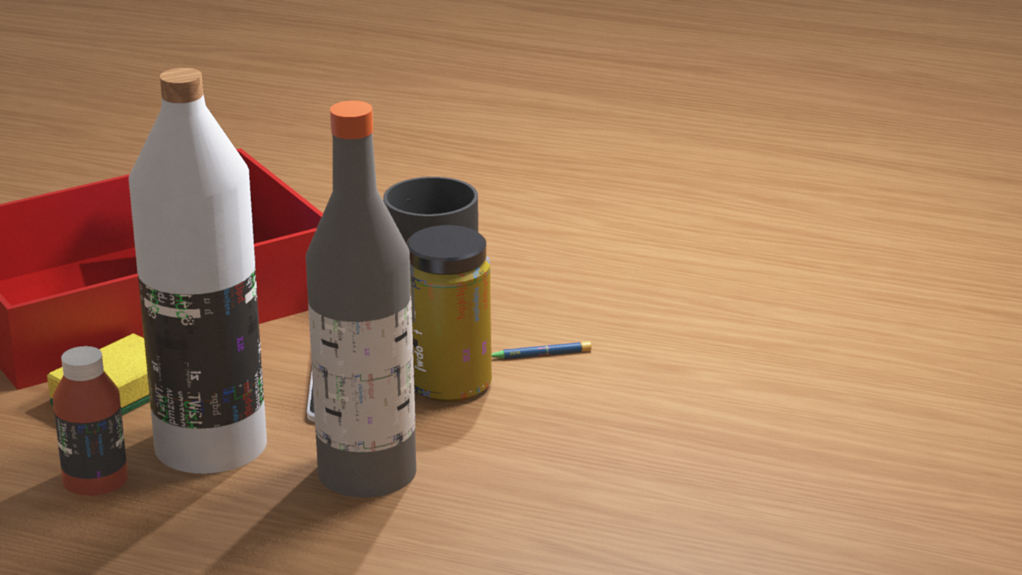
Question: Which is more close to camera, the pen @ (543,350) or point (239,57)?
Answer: pen @ (543,350)

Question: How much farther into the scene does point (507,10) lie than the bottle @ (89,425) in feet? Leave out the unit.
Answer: 3.2

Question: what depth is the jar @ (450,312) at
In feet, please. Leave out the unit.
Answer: 5.8

